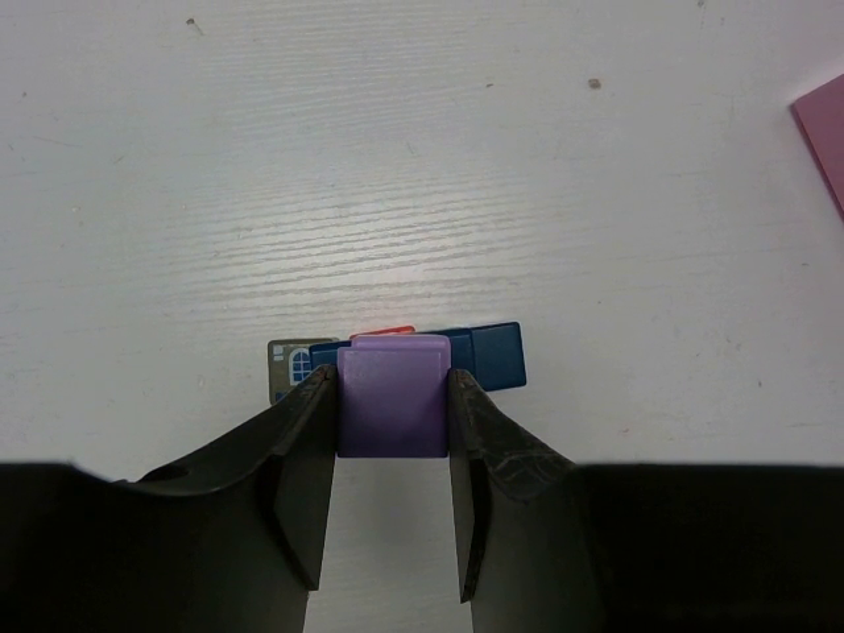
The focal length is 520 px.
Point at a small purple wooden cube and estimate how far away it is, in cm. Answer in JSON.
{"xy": [393, 375], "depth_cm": 14.0}
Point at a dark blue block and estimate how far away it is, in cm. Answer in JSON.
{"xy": [499, 355], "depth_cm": 23.5}
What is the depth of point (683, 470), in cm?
3.4
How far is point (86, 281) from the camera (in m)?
0.252
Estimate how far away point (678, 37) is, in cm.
27.0
